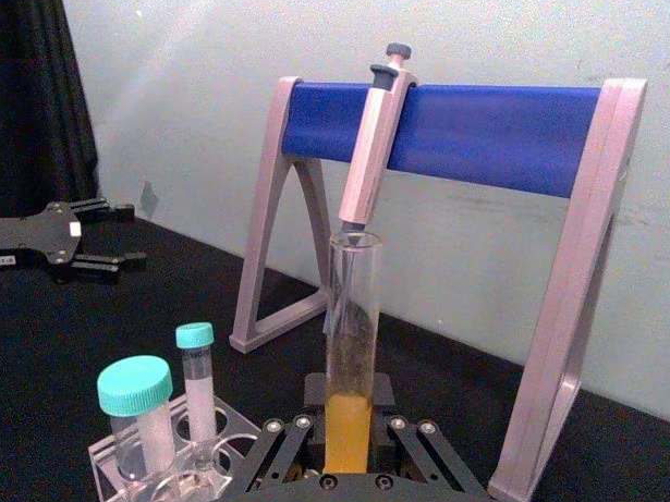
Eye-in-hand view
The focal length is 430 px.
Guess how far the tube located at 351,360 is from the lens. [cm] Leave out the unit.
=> 13.2
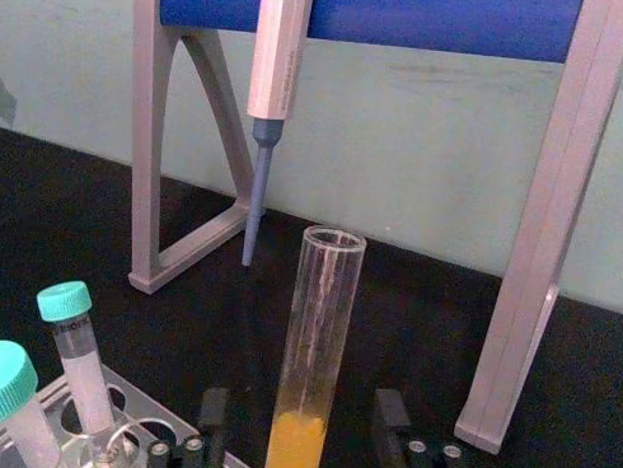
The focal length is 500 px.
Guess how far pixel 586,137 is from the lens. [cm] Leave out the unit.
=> 22.8
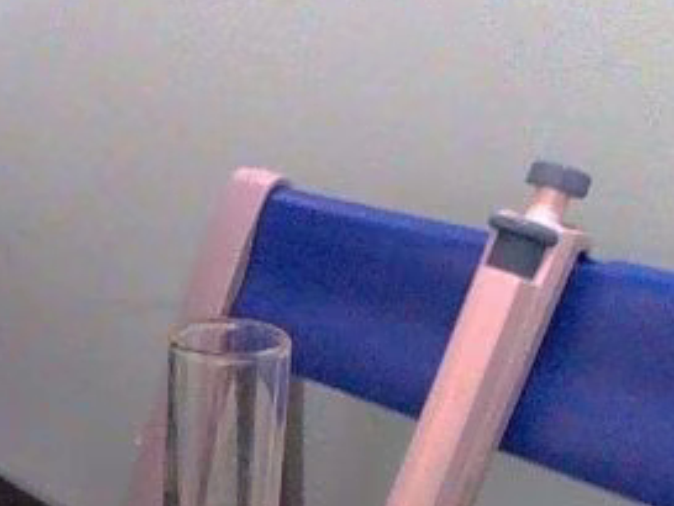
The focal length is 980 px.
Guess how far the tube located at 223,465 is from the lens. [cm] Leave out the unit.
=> 12.2
